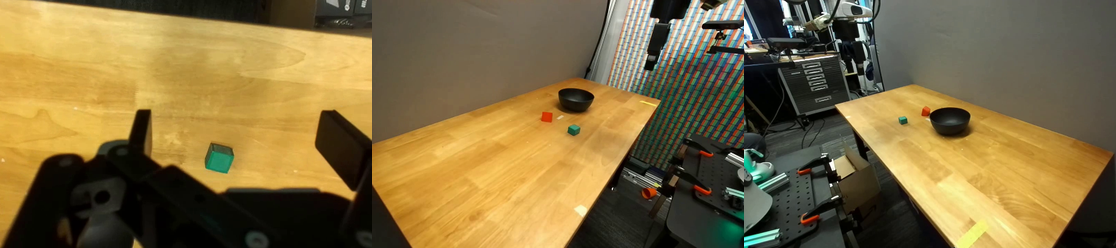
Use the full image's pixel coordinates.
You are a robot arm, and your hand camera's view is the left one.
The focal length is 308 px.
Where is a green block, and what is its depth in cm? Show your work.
Location: (220, 159)
Opposite edges: (206, 154), (232, 162)
Span in the image = √((232 − 206)² + (162 − 154)²) = 27 px
Real span ≈ 4.0 cm
Distance = focal length × real span ÷ span in the image = 308 × 4.0 ÷ 27 = 45.6 cm
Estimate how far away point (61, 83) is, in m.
0.444
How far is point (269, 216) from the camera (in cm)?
8.3
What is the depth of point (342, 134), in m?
0.137
